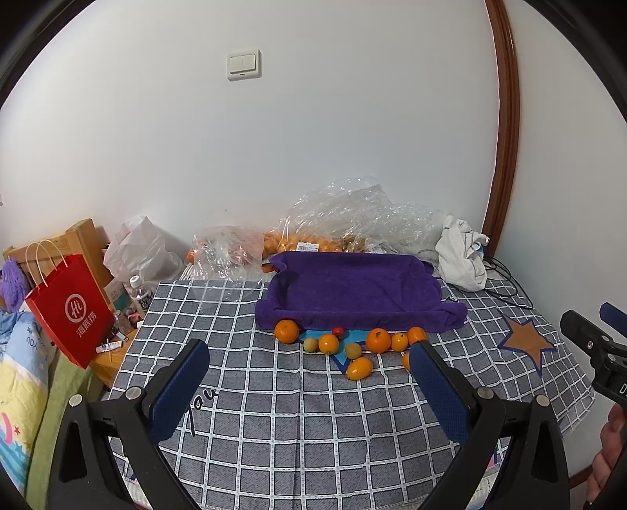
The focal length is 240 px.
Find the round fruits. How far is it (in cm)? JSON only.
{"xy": [378, 340], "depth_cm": 36.4}
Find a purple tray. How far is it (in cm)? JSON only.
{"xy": [353, 290], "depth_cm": 50.5}
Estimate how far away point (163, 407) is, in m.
0.063
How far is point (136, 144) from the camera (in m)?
0.518
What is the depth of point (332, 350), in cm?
36.8
